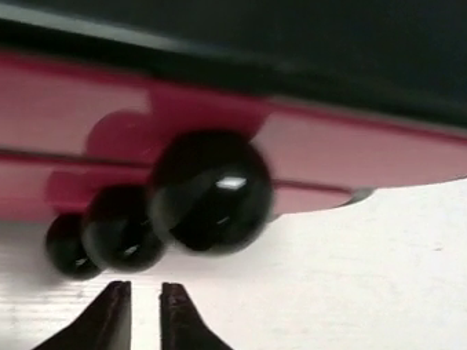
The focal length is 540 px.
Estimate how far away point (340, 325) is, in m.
0.332
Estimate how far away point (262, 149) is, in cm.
13.7
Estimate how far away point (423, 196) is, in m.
0.377
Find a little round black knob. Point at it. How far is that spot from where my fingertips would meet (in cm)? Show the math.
Where the fingertips would meet: at (145, 295), depth ~ 14.9 cm
Little round black knob: at (66, 252), depth ~ 22.6 cm
Forward = object depth - fingertip depth = 22.6 - 14.9 = 7.7 cm
Right of the fingertips ~ -3.5 cm
Down from the fingertips ~ -0.9 cm
Straight-line distance = sqrt(forward**2 + right**2 + down**2) = sqrt(7.7**2 + (-3.5)**2 + (-0.9)**2) = 8.5 cm
